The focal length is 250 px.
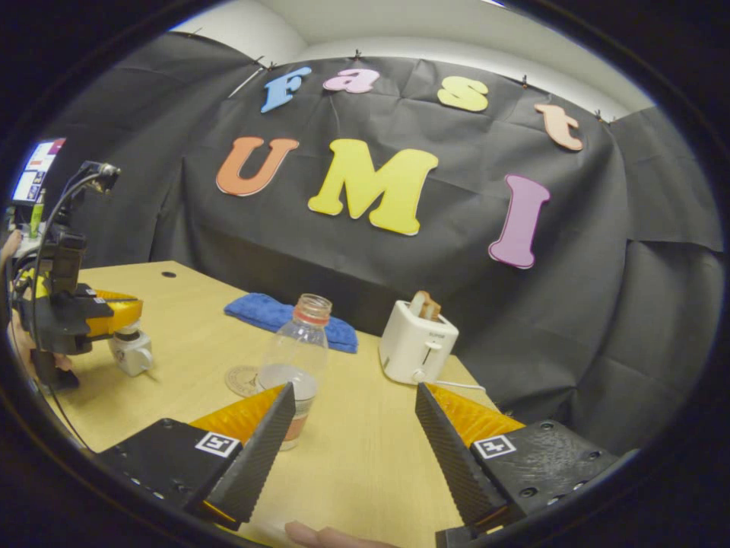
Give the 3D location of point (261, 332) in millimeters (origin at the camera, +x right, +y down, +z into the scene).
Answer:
(-251, 162, 541)

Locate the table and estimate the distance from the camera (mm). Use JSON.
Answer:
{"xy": [358, 456], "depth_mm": 237}

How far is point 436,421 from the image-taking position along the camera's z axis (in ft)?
0.320

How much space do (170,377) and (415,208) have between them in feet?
2.407

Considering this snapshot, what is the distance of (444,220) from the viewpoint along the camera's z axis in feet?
2.157

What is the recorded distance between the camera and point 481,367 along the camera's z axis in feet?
2.097

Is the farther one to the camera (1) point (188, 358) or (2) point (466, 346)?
(2) point (466, 346)

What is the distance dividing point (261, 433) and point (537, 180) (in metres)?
0.857

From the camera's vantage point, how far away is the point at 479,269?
0.637m

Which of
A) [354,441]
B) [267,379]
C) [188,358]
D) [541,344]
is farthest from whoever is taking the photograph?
[541,344]

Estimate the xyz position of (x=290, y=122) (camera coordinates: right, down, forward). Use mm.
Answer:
(-309, -721, 800)

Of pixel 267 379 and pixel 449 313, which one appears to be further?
pixel 449 313

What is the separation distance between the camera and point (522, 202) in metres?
0.561

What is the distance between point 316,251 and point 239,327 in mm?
353

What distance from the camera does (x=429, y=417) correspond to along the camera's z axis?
11.0 cm

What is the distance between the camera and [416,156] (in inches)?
26.64

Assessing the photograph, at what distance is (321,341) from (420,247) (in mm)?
538

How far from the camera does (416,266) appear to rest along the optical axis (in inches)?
26.90
